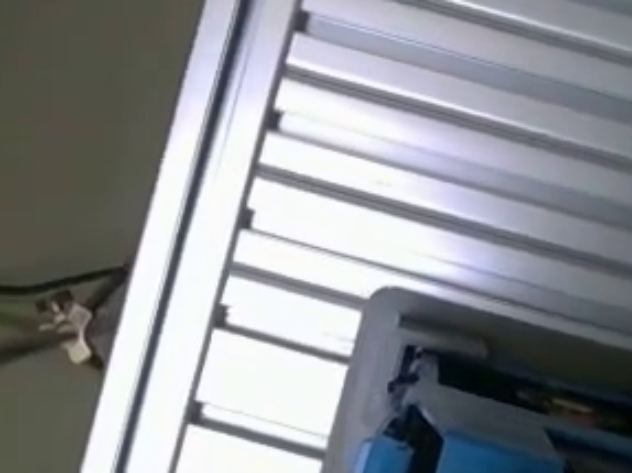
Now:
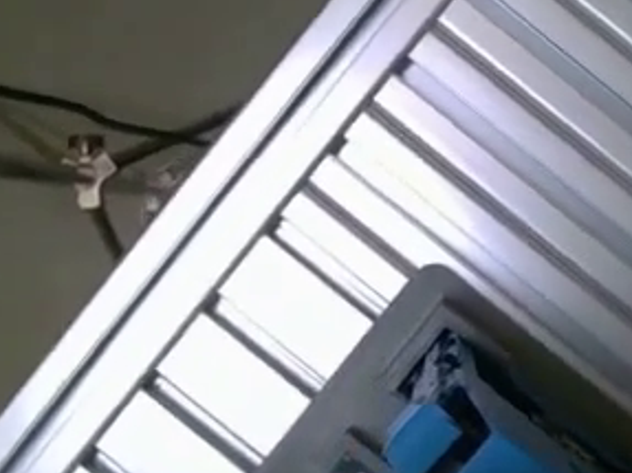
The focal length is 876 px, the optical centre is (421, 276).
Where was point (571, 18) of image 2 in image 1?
[411, 9]
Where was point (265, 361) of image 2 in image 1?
[267, 443]
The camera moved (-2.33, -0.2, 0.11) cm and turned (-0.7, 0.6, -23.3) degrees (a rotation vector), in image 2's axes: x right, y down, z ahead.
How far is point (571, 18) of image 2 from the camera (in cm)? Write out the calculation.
Match in image 1: (411, 9)
Lens distortion: small
Corrected for the turn = (411, 9) rotated by (0.7, -0.6, 23.3) degrees = (511, 14)
Shift in x = 511 - 571 = -60 px
Pixels from centre = 511 - 421 = 90 px
Depth = (focal length * move right - pixels from centre * move ahead) / shift = (876 * (-2.33) - 90 * 0.11) / (-60) = (-2041.08 - 9.9) / (-60) = -2050.98 / (-60) = 34.2 cm
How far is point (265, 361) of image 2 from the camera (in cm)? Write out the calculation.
Match in image 1: (267, 443)
Lens distortion: small
Corrected for the turn = (267, 443) rotated by (0.7, -0.6, 23.3) degrees = (207, 356)
Shift in x = 207 - 265 = -58 px
Pixels from centre = 207 - 421 = -214 px
Depth = (focal length * move right - pixels from centre * move ahead) / shift = (876 * (-2.33) - (-214) * 0.11) / (-58) = (-2041.08 - (-23.54)) / (-58) = -2017.54 / (-58) = 34.8 cm
